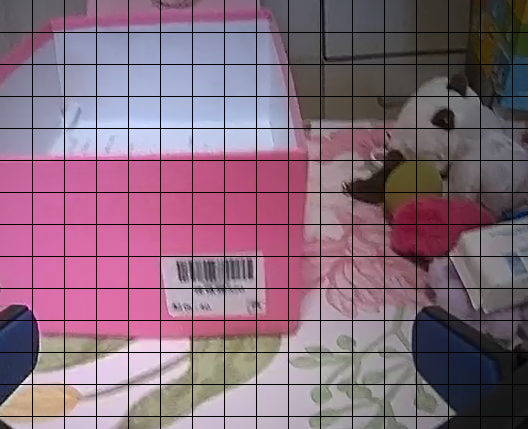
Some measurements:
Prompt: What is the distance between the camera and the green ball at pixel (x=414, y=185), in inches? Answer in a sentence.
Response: That's 15.1 in.

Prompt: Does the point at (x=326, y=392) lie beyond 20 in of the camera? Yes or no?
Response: No.

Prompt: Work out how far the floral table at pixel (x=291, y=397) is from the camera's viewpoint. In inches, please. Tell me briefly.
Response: 10.7 in, roughly.

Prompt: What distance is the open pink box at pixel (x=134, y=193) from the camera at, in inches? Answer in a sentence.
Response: That's 10.0 in.

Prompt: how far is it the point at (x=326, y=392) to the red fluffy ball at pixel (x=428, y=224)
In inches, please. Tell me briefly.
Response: Around 4.9 in, point to point.

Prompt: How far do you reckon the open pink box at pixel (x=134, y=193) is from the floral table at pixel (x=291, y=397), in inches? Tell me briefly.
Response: Just about 4.8 in.

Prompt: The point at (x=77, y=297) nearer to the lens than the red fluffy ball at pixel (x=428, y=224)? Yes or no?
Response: Yes.

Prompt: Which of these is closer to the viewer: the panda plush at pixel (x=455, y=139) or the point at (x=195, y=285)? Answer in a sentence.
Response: The point at (x=195, y=285) sits closer.

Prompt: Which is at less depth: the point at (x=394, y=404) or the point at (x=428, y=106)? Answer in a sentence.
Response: The point at (x=394, y=404) is nearer the lens.

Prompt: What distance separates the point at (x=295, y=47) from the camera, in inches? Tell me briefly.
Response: About 46.6 in.

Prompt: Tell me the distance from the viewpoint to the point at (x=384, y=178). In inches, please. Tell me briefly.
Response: Estimated at 16.6 in.

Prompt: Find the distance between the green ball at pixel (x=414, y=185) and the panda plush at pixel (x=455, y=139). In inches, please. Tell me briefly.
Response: Straight line: 2.6 in.

